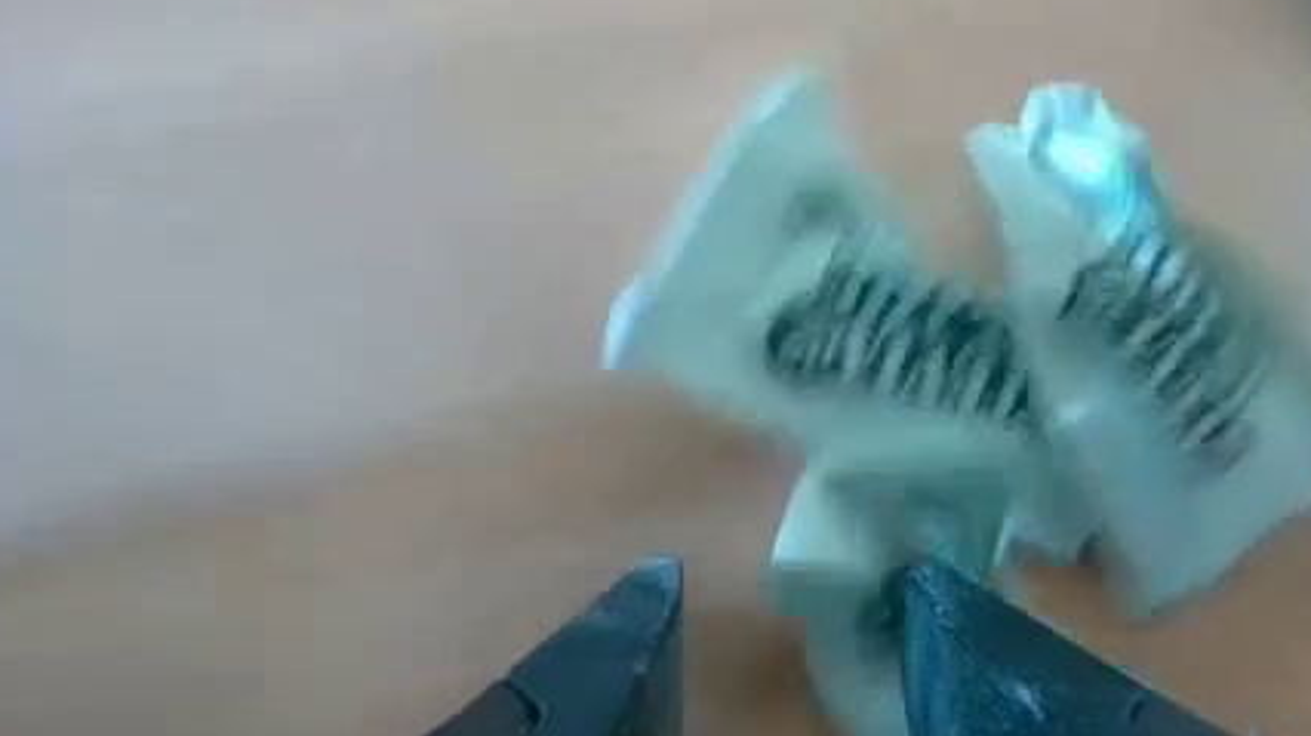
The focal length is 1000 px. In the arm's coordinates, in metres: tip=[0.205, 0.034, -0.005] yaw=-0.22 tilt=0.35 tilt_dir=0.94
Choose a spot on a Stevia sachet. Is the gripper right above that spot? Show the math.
Stevia sachet: pixel (909, 537)
Going straight down, the gripper lands at: (802, 609)
Gap right in the image ≈ 0.011 m
Gap up in the image ≈ 0.009 m
Image right, in the arm's axes = (cos(yaw), sin(yaw)) = (cos(-0.22), sin(-0.22)) = (0.976, -0.218)
Image up, in the arm's axes = (-sin(yaw), cos(yaw)) = (0.218, 0.976)
Move = gap right · image right + gap up · image up = 0.011 · (0.976, -0.218) + 0.009 · (0.218, 0.976) = (0.013, 0.006) m
Goal = tip + move = (0.205, 0.034) + (0.013, 0.006) = (0.218, 0.040) m
Distance to move = √(0.013² + 0.006²) = 0.014 m
Lined up (within 0.02 m)? 0.014 < 0.02, so yes
